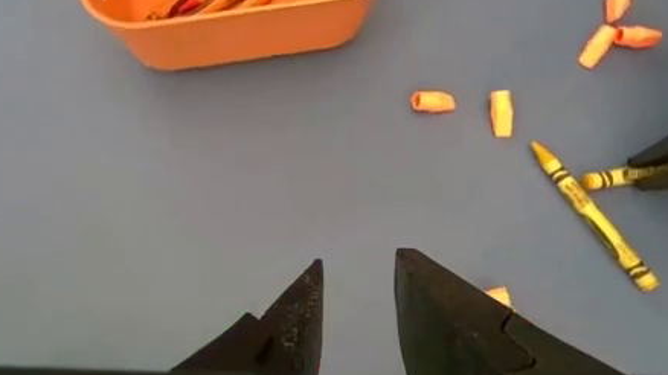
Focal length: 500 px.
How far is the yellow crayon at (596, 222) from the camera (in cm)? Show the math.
Actual size ≈ 9.4 cm
Opposite edges: (531, 143), (652, 289)
Size in the image = √((652 − 531)² + (289 − 143)²) = 190 px
Depth = focal length × actual size / size in the image = 500 × 9.4 / 190 = 24.7 cm
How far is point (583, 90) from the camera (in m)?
0.285
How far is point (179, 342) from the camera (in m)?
0.245
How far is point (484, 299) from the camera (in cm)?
8.0
